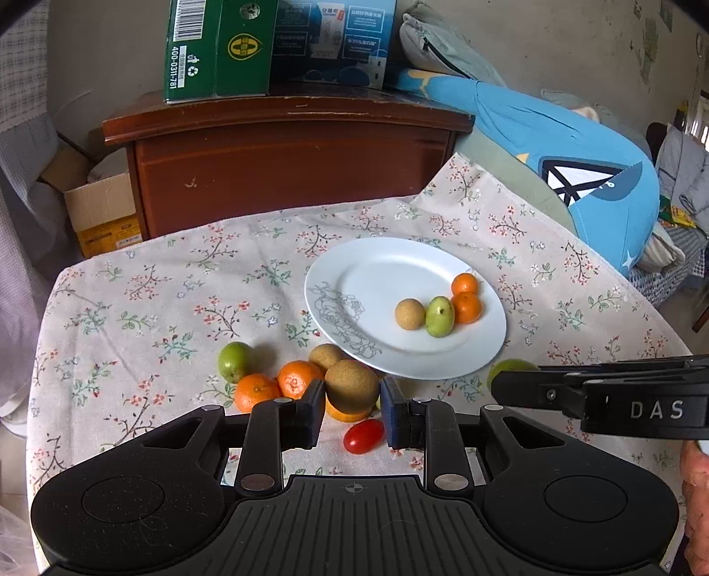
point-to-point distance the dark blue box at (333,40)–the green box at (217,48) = 0.328 m
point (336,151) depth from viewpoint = 0.397 m
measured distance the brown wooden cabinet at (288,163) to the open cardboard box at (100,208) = 0.314 m
